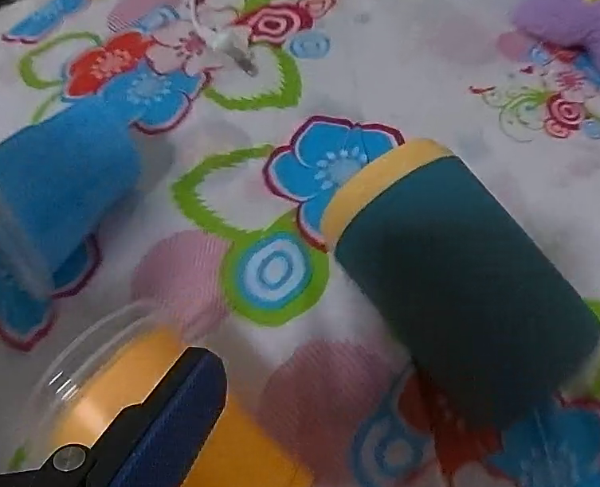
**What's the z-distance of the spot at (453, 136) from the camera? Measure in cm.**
It's about 25.8 cm away.

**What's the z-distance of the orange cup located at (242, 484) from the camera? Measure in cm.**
It's about 13.6 cm away.

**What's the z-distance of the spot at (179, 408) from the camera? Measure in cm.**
It's about 9.7 cm away.

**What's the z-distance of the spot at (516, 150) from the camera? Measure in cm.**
It's about 25.2 cm away.

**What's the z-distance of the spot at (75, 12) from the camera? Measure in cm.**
It's about 34.4 cm away.

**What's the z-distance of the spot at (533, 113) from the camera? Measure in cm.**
It's about 26.5 cm away.

